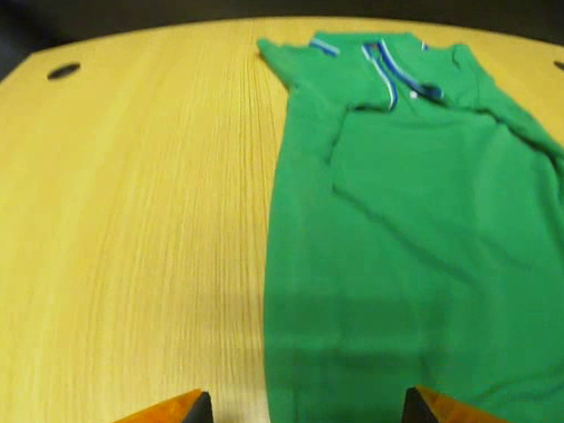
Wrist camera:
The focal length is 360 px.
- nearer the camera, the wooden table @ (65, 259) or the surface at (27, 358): the surface at (27, 358)
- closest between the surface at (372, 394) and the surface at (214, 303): the surface at (372, 394)
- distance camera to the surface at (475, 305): 17.6 centimeters
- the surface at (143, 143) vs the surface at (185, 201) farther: the surface at (143, 143)
